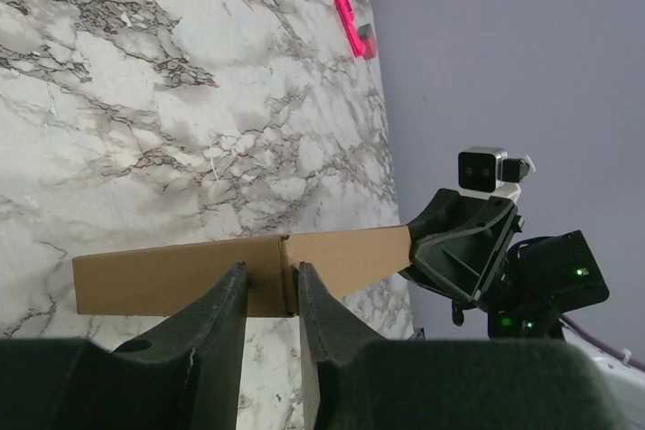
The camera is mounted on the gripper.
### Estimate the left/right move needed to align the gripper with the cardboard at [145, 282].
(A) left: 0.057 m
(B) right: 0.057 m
A

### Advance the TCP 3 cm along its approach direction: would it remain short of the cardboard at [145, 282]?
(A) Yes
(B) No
B

